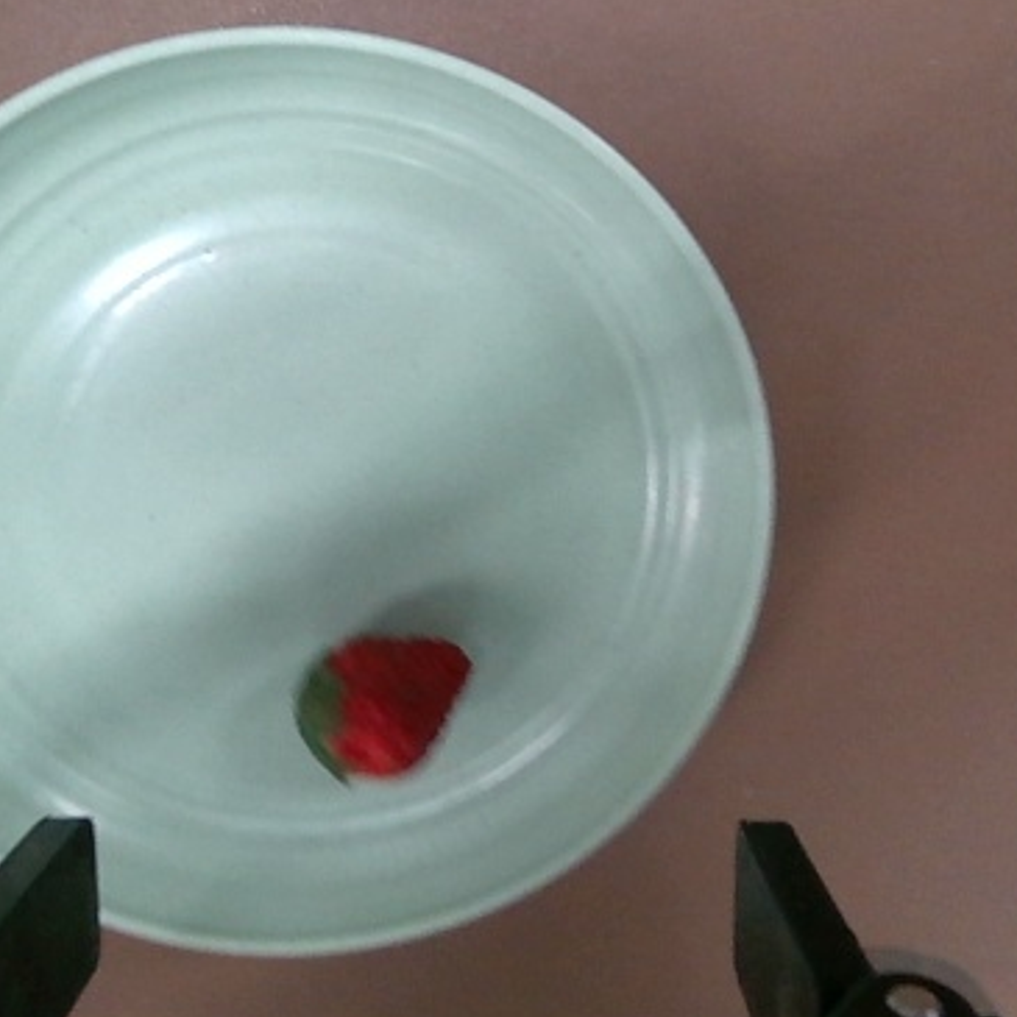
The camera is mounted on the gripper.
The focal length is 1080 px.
Q1. Teleop here, how wide is the red strawberry so I can set the jaws? Give it in centimetres.
A1. 3.3 cm

Q2. Please tell me the depth of the red strawberry as seen from the camera. Give it in centimetres.
A2. 22.5 cm

